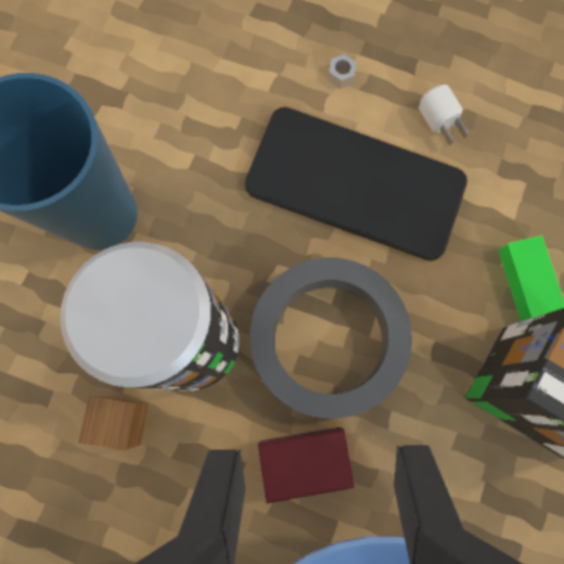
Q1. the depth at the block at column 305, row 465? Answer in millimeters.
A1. The depth is 275 millimeters.

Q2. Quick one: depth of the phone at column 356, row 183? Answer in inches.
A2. Estimated at 13.5 inches.

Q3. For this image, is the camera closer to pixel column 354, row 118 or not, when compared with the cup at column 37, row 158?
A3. No.

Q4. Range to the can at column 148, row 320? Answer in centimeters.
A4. Its depth is about 20.5 centimeters.

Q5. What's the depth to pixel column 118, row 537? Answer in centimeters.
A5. 29.4 centimeters from the camera.

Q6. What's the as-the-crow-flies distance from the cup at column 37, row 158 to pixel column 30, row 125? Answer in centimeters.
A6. They're about 2.4 centimeters apart.

